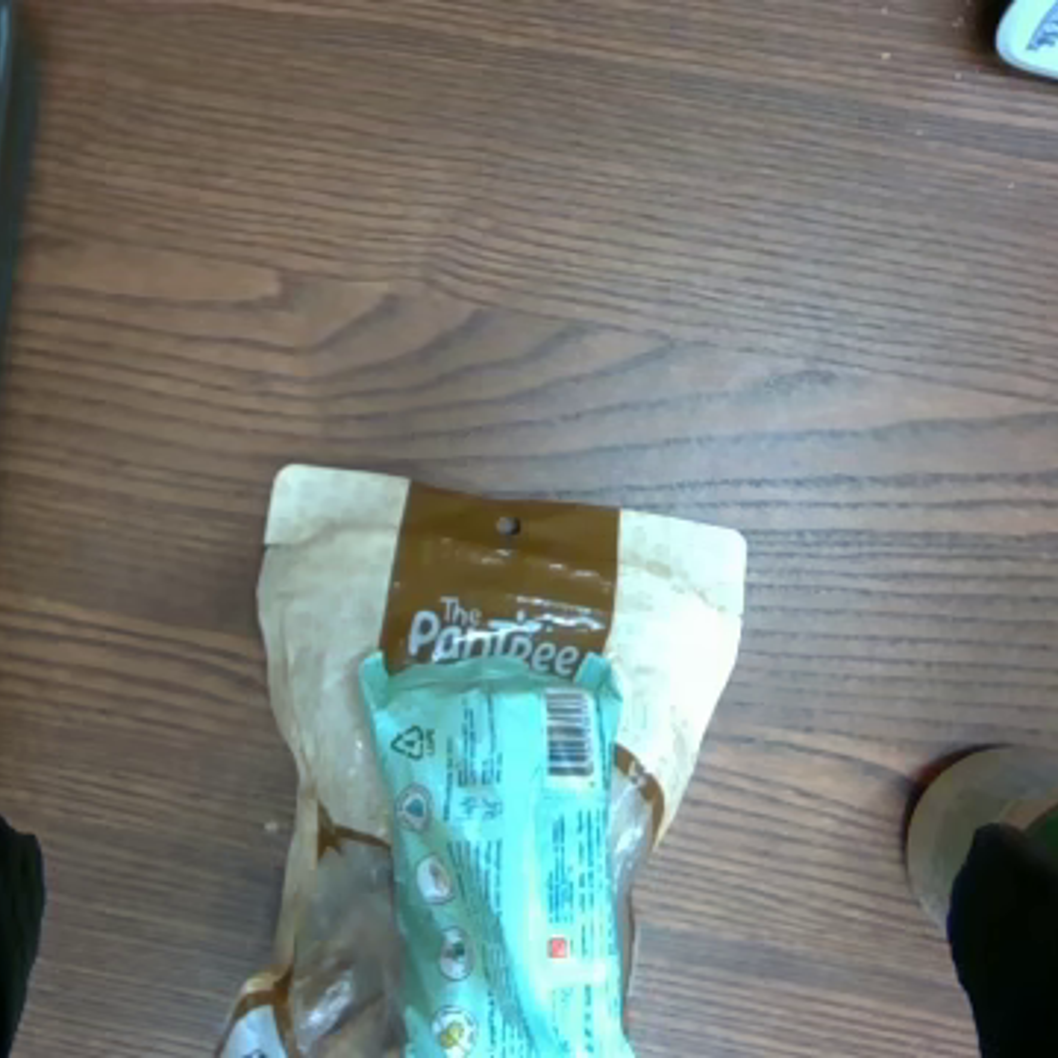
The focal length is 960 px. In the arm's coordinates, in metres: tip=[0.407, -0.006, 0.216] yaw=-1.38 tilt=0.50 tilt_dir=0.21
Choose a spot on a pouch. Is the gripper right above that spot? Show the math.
Pouch: at (512, 589)
Where the gripper would land: (486, 673)
Offset right in the picture ~ 0.008 m
Offset up in the picture ~ 0.024 m
Picture right, in the arm's axes = (cos(yaw), sin(yaw)) = (cos(-1.38), sin(-1.38)) = (0.190, -0.982)
Picture up, in the arm's axes = (-sin(yaw), cos(yaw)) = (0.982, 0.190)
Move = offset right * picture right + offset up * picture up = 0.008 * (0.190, -0.982) + 0.024 * (0.982, 0.190) = (0.025, -0.003) m
New position = tip + move = (0.407, -0.006) + (0.025, -0.003) = (0.432, -0.009) m
Distance to move = sqrt(0.025**2 + (-0.003)**2) = 0.025 m
Lined up (within 0.02 m)? 0.025 >= 0.02, so no
